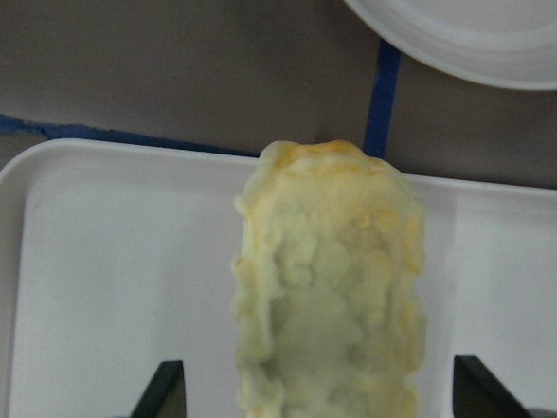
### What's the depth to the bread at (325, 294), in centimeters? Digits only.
14.7

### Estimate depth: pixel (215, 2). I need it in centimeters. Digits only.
18.7

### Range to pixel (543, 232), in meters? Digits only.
0.193

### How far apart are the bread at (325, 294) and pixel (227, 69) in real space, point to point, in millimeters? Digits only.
104

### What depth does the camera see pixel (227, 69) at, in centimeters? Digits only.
18.8

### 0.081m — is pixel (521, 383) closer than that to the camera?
no

